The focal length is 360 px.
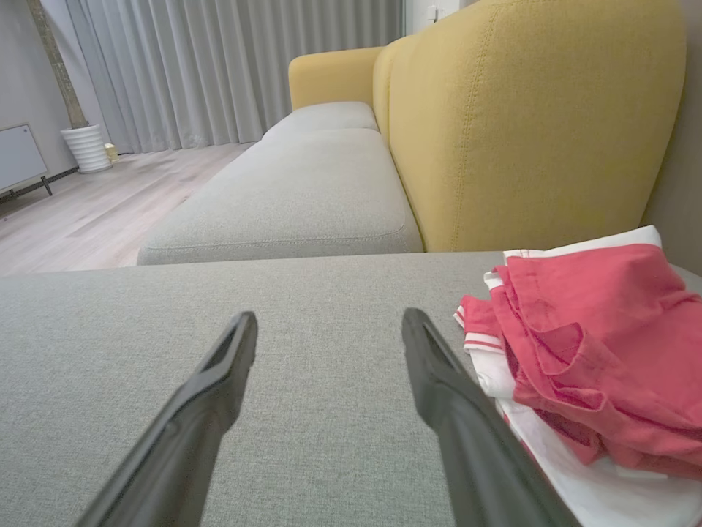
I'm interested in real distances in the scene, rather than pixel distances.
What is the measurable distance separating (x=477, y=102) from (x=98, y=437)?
563 millimetres

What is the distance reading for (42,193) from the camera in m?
2.528

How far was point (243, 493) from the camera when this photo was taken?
0.203m

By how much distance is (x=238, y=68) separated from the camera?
3.430 m

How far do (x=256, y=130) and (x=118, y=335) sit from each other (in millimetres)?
3691

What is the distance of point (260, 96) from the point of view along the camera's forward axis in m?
3.559

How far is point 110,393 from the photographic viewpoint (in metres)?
0.273

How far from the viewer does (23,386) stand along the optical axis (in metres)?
0.283

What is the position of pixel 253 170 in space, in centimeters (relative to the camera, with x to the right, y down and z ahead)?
(-26.6, -25.3, 98.3)

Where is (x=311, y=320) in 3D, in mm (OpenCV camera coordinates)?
(-38, 55, 345)

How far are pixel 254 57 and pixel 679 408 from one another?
3.930 meters

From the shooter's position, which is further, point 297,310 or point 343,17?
point 343,17

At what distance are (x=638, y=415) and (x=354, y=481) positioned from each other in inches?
6.09

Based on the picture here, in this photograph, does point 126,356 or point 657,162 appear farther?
point 657,162

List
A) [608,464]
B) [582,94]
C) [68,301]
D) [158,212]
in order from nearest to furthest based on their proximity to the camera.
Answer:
[608,464], [68,301], [582,94], [158,212]

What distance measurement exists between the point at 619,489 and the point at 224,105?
13.181 feet

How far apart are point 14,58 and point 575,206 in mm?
3801

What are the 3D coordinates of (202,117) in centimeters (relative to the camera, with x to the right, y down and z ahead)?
(-150.0, -146.7, 362.7)

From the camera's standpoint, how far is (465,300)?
0.335 m

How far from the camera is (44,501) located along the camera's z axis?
0.201 m

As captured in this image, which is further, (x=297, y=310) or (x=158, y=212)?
(x=158, y=212)

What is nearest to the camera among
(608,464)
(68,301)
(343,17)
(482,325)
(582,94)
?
(608,464)

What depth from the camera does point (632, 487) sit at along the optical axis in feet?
0.621
